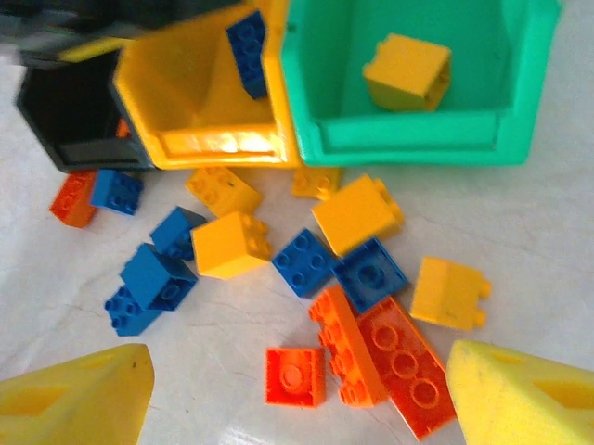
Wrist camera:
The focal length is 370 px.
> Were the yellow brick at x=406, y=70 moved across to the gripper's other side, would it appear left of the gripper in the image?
Yes.
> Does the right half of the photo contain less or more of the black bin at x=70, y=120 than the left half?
Less.
